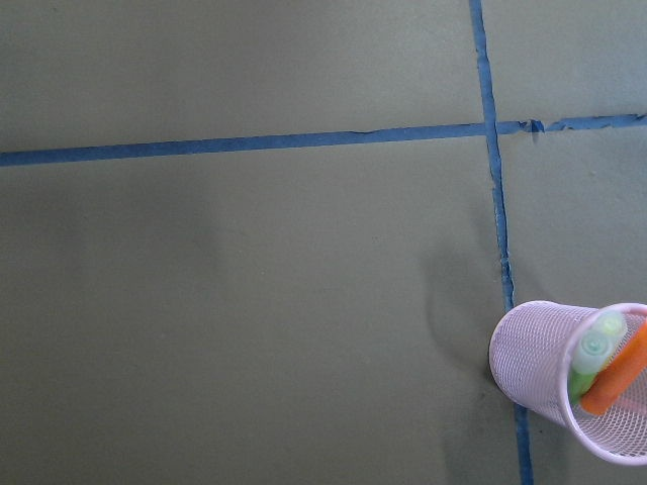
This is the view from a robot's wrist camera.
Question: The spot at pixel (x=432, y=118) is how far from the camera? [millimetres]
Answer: It's about 365mm away.

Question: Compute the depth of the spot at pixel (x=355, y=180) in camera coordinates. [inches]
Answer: Close to 14.1in.

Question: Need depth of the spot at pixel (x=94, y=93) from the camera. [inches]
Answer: The spot at pixel (x=94, y=93) sits about 13.6in away.

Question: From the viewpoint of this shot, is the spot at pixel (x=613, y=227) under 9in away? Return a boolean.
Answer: False

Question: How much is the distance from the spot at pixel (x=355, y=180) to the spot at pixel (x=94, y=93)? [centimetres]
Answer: About 20.2cm.

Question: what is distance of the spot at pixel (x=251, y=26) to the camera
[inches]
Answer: I'd say 14.1in.

